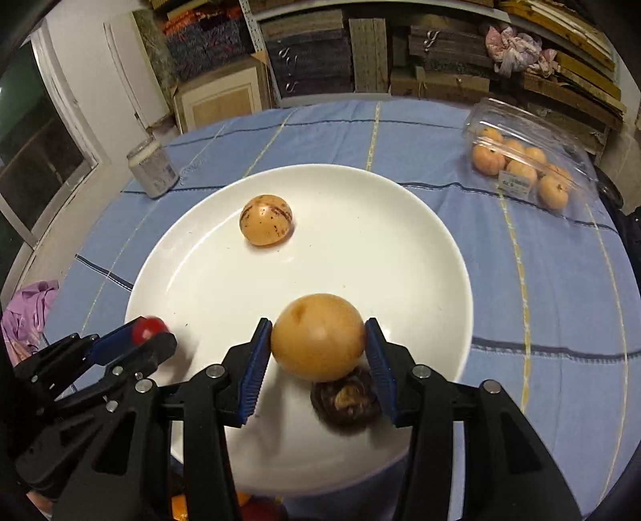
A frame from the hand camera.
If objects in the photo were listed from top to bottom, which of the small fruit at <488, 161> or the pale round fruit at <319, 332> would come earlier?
The small fruit
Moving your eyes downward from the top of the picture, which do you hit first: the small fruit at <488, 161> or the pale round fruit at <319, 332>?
The small fruit
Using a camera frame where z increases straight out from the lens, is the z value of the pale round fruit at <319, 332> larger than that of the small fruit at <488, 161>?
No
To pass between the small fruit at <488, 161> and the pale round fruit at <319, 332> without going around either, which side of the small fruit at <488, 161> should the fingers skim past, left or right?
Left
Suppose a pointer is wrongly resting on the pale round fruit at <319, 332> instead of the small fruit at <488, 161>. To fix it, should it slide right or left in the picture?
Right
